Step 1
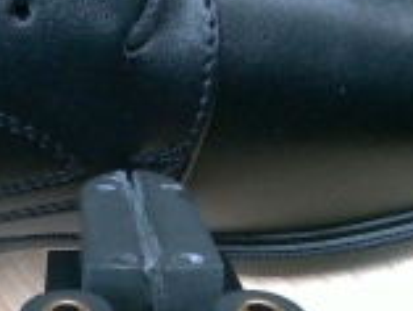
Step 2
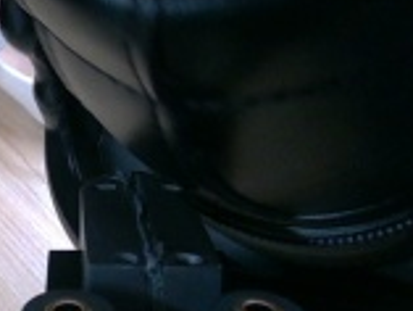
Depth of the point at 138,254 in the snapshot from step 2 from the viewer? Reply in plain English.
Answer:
About 8 centimeters.
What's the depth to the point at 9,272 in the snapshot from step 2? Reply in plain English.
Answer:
Roughly 26 centimeters from the viewpoint.
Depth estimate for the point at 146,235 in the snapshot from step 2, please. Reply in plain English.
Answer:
About 9 centimeters.
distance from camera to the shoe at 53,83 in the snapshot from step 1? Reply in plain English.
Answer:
Depth: 9 centimeters.
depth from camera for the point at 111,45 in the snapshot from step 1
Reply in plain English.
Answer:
The camera is 9 centimeters from the point at 111,45 in the snapshot from step 1.
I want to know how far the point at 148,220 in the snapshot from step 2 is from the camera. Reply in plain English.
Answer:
Close to 9 centimeters.
